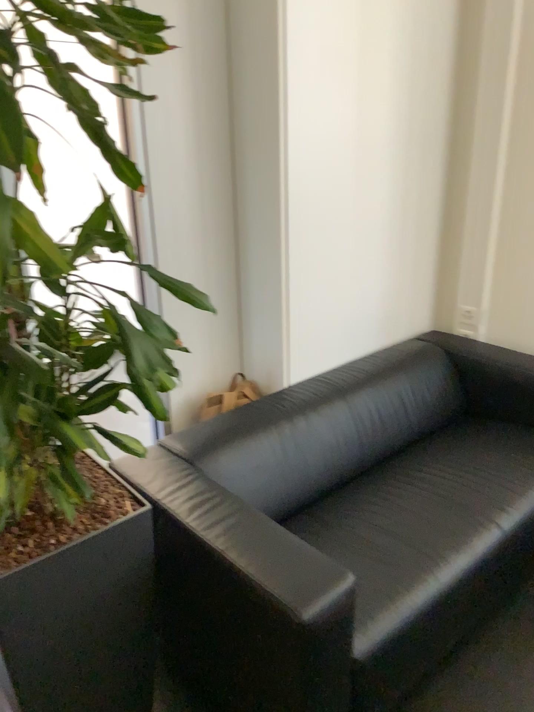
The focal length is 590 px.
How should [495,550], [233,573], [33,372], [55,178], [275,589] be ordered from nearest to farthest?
1. [33,372]
2. [275,589]
3. [233,573]
4. [495,550]
5. [55,178]

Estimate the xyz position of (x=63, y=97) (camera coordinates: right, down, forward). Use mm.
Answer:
(-426, -529, 1245)

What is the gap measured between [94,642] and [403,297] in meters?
2.00

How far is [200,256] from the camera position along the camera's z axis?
2.24 meters

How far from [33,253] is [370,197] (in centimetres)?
177

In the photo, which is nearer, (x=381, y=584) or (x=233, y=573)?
(x=233, y=573)

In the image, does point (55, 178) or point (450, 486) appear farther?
point (55, 178)

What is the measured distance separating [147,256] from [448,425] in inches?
56.3

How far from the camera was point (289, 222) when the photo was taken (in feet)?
7.10

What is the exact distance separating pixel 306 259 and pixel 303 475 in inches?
32.3

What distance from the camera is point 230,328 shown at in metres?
2.40

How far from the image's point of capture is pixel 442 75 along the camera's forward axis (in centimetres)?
262

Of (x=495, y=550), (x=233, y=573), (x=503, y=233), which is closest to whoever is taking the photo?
(x=233, y=573)

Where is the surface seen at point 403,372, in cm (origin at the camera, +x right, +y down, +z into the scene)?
(58, 10, 250)

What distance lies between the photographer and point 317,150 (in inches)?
85.6

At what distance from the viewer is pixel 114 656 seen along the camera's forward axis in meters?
1.53

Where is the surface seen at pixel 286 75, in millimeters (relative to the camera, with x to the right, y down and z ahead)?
(69, -919, 1986)

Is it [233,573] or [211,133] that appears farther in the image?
[211,133]

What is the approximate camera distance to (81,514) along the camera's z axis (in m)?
1.39

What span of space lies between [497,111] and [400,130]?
40 centimetres

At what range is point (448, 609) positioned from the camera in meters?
1.84

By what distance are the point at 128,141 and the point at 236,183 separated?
445 mm

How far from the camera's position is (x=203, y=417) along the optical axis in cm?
210
